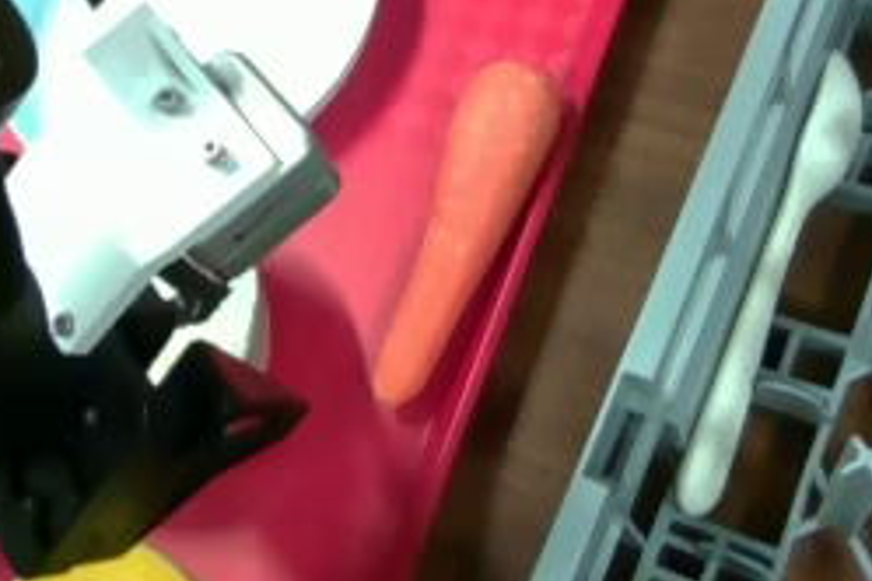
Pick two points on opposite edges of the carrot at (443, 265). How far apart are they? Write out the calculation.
Actual size ≈ 12.7 cm
Edges: (386, 400), (528, 68)
Apparent size = √((528 − 386)² + (400 − 68)²) = 361 px
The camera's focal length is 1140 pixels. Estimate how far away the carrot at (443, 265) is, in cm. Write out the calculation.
Depth = focal length × actual size / apparent size = 1140 × 12.7 / 361 = 40.1 cm
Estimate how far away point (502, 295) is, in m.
0.395
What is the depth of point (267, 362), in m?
0.431
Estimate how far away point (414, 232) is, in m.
0.432
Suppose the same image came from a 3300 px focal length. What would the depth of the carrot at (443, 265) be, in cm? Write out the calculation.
Depth = focal length × actual size / apparent size = 3300 × 12.7 / 361 = 116.1 cm
